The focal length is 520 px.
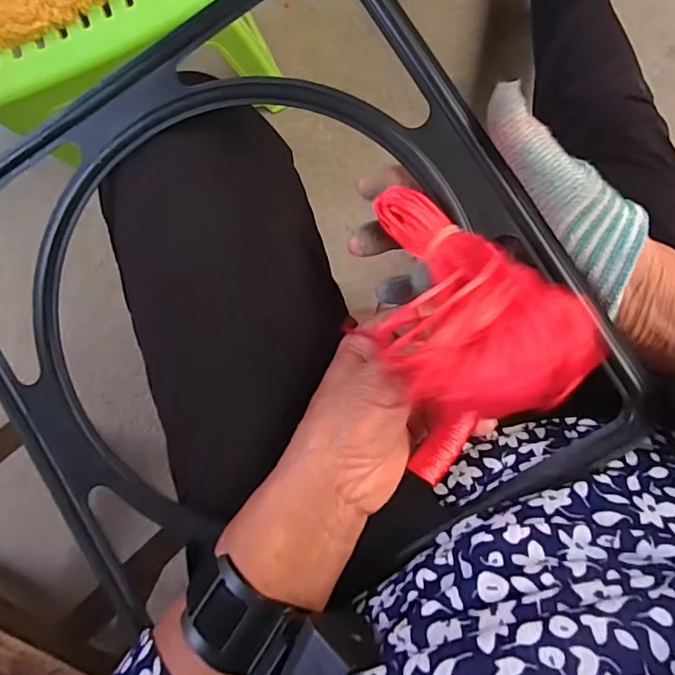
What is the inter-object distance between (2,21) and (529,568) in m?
0.64

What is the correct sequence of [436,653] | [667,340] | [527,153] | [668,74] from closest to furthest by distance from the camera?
[436,653], [527,153], [667,340], [668,74]

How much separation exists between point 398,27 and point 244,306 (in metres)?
0.18

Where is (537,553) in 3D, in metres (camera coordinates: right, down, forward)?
(0.091, 0.093, 0.248)

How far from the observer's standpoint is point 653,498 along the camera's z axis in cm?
26.0

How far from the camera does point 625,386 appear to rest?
0.882ft

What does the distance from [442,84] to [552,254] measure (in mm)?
110

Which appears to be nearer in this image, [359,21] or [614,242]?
[614,242]

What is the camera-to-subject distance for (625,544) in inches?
9.41

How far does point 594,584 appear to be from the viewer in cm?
22.6

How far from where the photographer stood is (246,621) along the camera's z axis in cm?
26.7

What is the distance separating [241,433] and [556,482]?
17.7 cm

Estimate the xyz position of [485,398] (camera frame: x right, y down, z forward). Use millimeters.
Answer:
(62, 23, 219)

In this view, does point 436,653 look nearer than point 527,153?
Yes

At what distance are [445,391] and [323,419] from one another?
7.5 centimetres

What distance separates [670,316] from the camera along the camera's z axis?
269 mm

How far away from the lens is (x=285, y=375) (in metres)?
0.34

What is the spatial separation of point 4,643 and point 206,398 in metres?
0.43

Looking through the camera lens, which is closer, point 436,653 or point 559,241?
point 436,653

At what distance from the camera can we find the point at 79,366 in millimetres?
524

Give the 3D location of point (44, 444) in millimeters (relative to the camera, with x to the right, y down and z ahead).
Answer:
(-179, 61, 342)

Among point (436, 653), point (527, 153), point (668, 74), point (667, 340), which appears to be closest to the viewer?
point (436, 653)

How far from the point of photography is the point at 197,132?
12.15 inches
